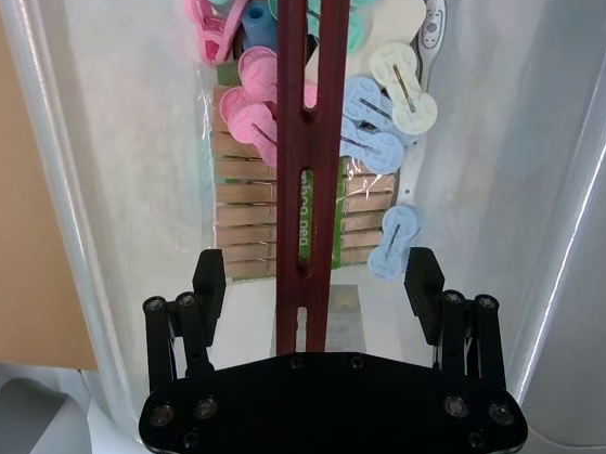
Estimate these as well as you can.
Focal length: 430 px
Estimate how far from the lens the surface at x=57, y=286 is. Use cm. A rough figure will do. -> 42 cm.
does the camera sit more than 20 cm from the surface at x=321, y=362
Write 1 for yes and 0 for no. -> 0
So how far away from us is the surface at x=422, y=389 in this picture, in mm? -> 116 mm.
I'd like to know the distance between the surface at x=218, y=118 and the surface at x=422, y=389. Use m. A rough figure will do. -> 0.21 m.
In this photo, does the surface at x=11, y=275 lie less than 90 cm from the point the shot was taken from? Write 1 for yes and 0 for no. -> 1
